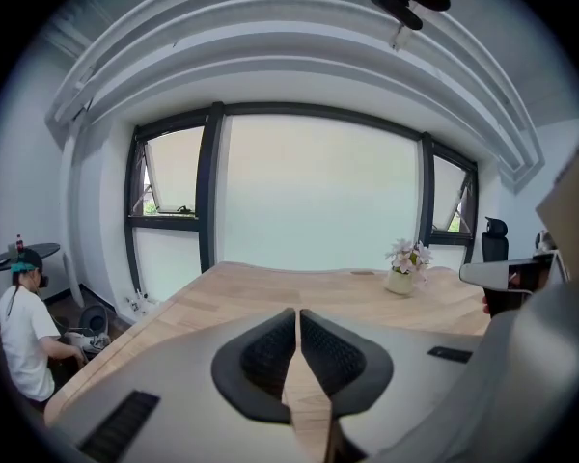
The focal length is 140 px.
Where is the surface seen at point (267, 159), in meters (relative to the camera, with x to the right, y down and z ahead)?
(-0.147, -0.483, 0.918)

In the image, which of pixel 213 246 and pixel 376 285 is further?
pixel 213 246

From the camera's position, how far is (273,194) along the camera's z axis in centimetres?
94.7

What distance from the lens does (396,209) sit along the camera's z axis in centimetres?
94.6

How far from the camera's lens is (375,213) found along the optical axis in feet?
3.124

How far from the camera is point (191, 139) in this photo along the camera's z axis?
2.928 ft

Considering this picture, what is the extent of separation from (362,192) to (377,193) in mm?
127

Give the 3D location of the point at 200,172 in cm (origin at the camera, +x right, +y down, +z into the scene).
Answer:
(-58.4, -38.9, 83.6)

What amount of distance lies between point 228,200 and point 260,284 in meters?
0.695

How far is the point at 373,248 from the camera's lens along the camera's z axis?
0.985 meters

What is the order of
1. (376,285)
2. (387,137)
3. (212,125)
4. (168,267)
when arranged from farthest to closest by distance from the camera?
(168,267), (387,137), (212,125), (376,285)

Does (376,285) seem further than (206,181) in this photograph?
No

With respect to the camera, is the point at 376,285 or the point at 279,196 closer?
the point at 376,285

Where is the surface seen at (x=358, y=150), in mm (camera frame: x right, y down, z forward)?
(485, -577, 898)

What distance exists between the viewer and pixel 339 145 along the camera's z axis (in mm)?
896

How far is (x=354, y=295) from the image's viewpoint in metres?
0.429

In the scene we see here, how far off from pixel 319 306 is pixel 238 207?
32.24 inches

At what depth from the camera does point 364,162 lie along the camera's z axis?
908 millimetres

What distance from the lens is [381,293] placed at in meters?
0.430

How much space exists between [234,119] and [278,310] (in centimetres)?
121.4

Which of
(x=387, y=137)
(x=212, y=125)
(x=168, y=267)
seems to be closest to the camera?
(x=212, y=125)

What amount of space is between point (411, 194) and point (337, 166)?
658 millimetres

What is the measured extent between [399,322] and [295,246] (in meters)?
0.760
